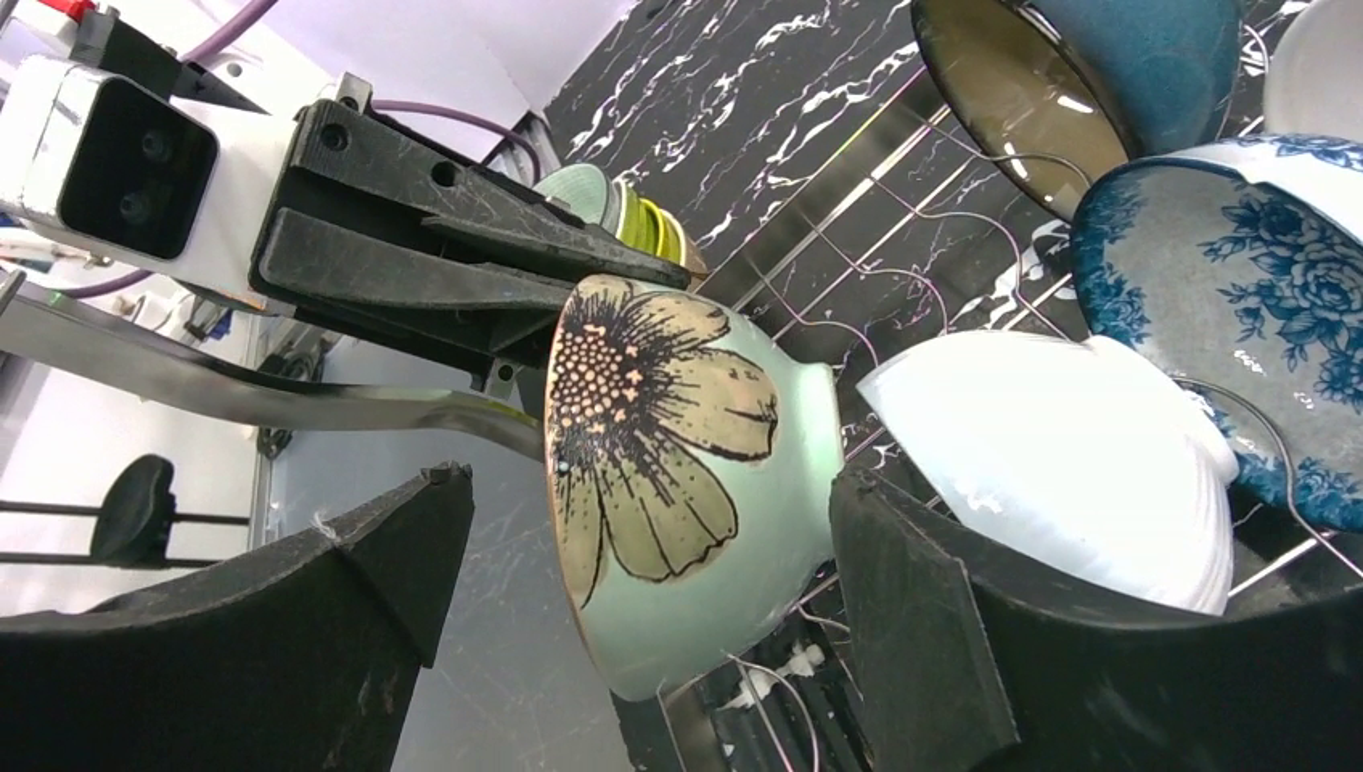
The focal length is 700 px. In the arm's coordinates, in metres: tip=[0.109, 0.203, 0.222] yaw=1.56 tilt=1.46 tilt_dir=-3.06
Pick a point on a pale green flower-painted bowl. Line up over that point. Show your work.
Pale green flower-painted bowl: at (693, 433)
Going straight down, the gripper lands at: (672, 488)
Offset right in the picture ≈ 0.005 m
Offset up in the picture ≈ 0.013 m
Picture right, in the arm's axes = (cos(yaw), sin(yaw)) = (cos(1.56), sin(1.56)) = (0.011, 1.000)
Picture up, in the arm's axes = (-sin(yaw), cos(yaw)) = (-1.000, 0.011)
Move = offset right · picture right + offset up · picture up = 0.005 · (0.011, 1.000) + 0.013 · (-1.000, 0.011) = (-0.013, 0.005) m
Goal = tip + move = (0.109, 0.203) + (-0.013, 0.005) = (0.096, 0.208) m
Length of the move = √((-0.013)² + 0.005²) = 0.014 m
Lined up before the move (within 0.02 m)? 0.014 < 0.02, so yes
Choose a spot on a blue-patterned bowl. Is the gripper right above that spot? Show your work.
Blue-patterned bowl: at (1260, 185)
Going straight down, the gripper lands at: (672, 488)
Offset right in the picture ≈ 0.129 m
Offset up in the picture ≈ 0.065 m
Picture right, in the arm's axes = (cos(yaw), sin(yaw)) = (cos(1.56), sin(1.56)) = (0.011, 1.000)
Picture up, in the arm's axes = (-sin(yaw), cos(yaw)) = (-1.000, 0.011)
Move = offset right · picture right + offset up · picture up = 0.129 · (0.011, 1.000) + 0.065 · (-1.000, 0.011) = (-0.064, 0.130) m
Goal = tip + move = (0.109, 0.203) + (-0.064, 0.130) = (0.045, 0.333) m
Length of the move = √((-0.064)² + 0.130²) = 0.145 m
Lined up (within 0.02 m)? 0.145 ≥ 0.02, so no
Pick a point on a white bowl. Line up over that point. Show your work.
White bowl: at (1071, 454)
Going straight down, the gripper lands at: (672, 488)
Offset right in the picture ≈ 0.071 m
Offset up in the picture ≈ 0.010 m
Picture right, in the arm's axes = (cos(yaw), sin(yaw)) = (cos(1.56), sin(1.56)) = (0.011, 1.000)
Picture up, in the arm's axes = (-sin(yaw), cos(yaw)) = (-1.000, 0.011)
Move = offset right · picture right + offset up · picture up = 0.071 · (0.011, 1.000) + 0.010 · (-1.000, 0.011) = (-0.009, 0.071) m
Goal = tip + move = (0.109, 0.203) + (-0.009, 0.071) = (0.100, 0.274) m
Length of the move = √((-0.009)² + 0.071²) = 0.072 m
Lined up before the move (within 0.02 m)? 0.072 ≥ 0.02, so no
